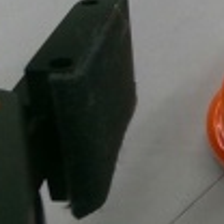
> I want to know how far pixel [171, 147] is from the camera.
12.7 cm
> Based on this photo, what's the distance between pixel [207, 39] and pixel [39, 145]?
6.9 cm
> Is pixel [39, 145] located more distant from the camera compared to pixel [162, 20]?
no
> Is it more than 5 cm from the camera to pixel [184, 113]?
yes
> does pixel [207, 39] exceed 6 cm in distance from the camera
yes
